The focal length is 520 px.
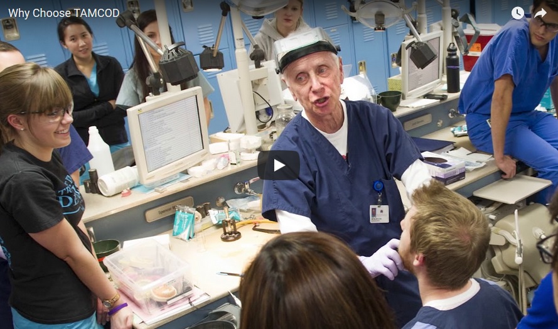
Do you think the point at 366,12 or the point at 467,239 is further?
the point at 366,12

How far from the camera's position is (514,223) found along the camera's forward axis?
2.61 metres

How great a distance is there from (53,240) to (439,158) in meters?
1.97

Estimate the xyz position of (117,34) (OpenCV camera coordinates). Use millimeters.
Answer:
(-1233, -995, 3988)

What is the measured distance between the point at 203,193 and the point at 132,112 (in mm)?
542

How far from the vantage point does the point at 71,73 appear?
3.35m

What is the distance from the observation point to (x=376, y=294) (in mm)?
897

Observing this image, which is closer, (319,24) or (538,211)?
(538,211)

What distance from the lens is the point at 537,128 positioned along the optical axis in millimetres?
3006

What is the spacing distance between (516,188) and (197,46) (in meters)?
2.74

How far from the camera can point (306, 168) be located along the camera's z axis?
1.71 meters

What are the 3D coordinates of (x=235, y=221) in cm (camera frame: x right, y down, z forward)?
(-19, 25, 234)

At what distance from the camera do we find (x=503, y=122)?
2793 millimetres

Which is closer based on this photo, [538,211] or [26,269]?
[26,269]

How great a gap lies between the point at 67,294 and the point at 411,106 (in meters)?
2.29

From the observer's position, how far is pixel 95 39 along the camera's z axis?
3.89 m

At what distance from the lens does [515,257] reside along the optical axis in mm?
2492

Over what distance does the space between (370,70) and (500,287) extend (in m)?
4.15

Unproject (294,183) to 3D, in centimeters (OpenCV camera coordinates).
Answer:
(5, 6, 165)

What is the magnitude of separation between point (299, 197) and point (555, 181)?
180 centimetres

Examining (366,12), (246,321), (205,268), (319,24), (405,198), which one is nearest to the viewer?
(246,321)

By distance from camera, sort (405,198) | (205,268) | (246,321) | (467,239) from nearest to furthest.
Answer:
(246,321)
(467,239)
(205,268)
(405,198)

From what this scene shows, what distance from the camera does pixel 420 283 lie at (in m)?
1.46
